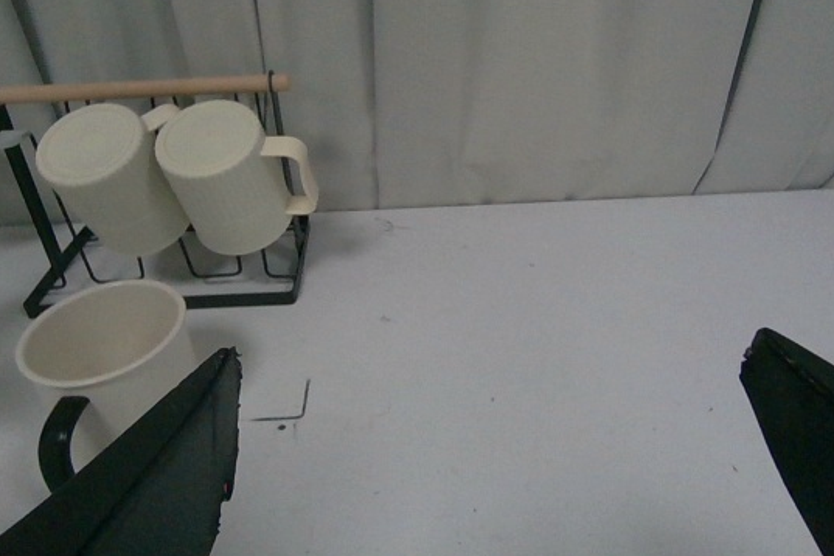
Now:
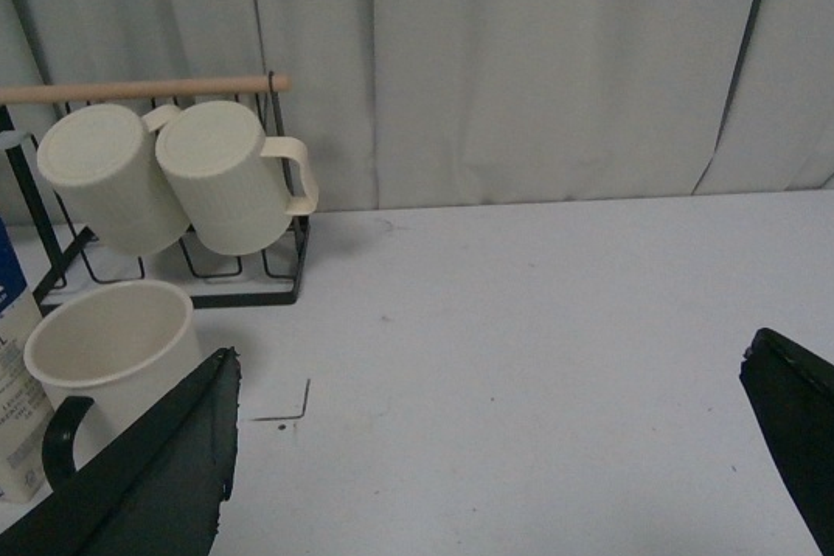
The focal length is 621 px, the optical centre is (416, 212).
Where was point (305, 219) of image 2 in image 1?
[304, 219]
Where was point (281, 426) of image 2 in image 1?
[281, 426]
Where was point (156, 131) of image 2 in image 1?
[155, 130]
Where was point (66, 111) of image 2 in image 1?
[65, 110]
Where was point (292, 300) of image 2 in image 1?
[292, 300]
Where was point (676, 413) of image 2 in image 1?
[677, 413]
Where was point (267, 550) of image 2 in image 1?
[266, 550]
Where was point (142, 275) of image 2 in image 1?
[141, 275]
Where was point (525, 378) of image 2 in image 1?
[525, 378]
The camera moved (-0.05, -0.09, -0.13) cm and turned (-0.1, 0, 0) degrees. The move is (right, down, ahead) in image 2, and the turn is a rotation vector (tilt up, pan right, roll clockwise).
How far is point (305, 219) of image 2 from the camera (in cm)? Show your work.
In image 1: (304, 219)
Lens distortion: small
Corrected for the turn = (304, 219) rotated by (0.1, 0, 0) degrees = (304, 218)
Shift in x = 304 - 305 = -1 px, too small to triangulate
Estimated depth ≈ 61.3 cm
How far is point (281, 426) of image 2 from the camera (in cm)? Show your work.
In image 1: (281, 426)
Lens distortion: small
Corrected for the turn = (281, 426) rotated by (0.1, 0, 0) degrees = (281, 425)
Shift in y = 425 - 426 = -1 px, too small to triangulate
Estimated depth ≈ 41.8 cm
